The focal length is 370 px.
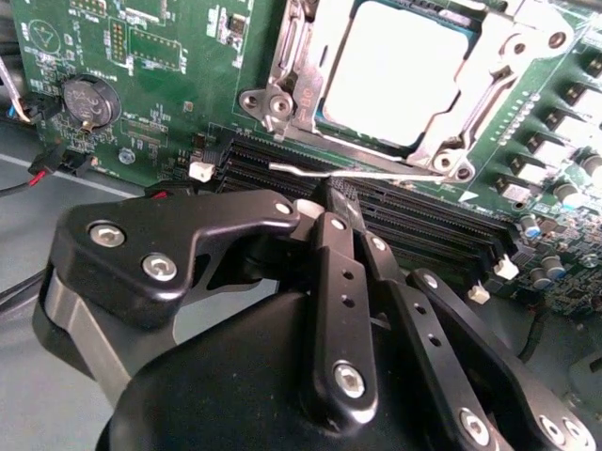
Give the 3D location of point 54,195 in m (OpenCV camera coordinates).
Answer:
(-0.116, -0.013, 0.174)

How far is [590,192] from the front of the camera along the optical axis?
0.514 ft

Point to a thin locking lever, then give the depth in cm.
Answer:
(376,174), 16.2 cm

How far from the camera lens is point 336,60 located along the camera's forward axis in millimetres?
130

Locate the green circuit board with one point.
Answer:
(178, 48)

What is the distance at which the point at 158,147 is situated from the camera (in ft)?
0.565

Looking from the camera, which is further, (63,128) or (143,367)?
(63,128)

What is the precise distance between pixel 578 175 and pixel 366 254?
10.4cm

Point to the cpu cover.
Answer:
[491, 70]

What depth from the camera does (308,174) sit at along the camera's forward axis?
6.46 inches

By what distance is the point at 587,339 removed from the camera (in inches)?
7.97

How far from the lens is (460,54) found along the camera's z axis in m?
0.123

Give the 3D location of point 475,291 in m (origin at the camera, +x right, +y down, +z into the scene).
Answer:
(0.085, 0.033, 0.179)

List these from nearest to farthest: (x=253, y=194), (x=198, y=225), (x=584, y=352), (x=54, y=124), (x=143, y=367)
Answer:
1. (x=143, y=367)
2. (x=198, y=225)
3. (x=253, y=194)
4. (x=54, y=124)
5. (x=584, y=352)

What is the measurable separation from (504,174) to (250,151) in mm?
109

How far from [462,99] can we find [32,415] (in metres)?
0.174

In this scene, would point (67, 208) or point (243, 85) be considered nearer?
point (243, 85)

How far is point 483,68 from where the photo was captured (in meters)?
0.125

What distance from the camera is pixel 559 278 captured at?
0.627 ft

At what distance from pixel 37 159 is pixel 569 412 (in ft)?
0.679
